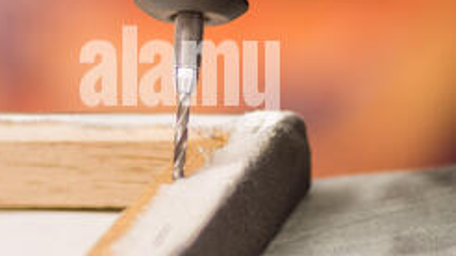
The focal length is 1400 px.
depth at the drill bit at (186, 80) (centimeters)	38
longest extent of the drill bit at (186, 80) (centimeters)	4
